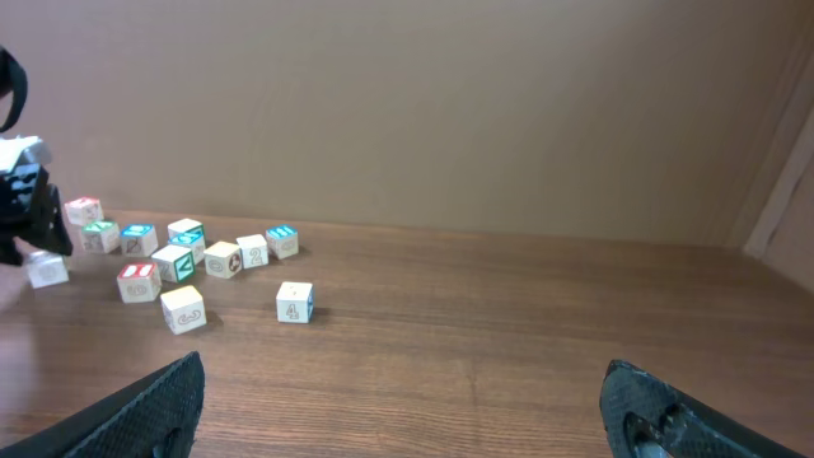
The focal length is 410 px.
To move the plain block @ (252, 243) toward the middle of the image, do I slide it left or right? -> right
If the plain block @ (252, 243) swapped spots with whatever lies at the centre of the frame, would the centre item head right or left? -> left
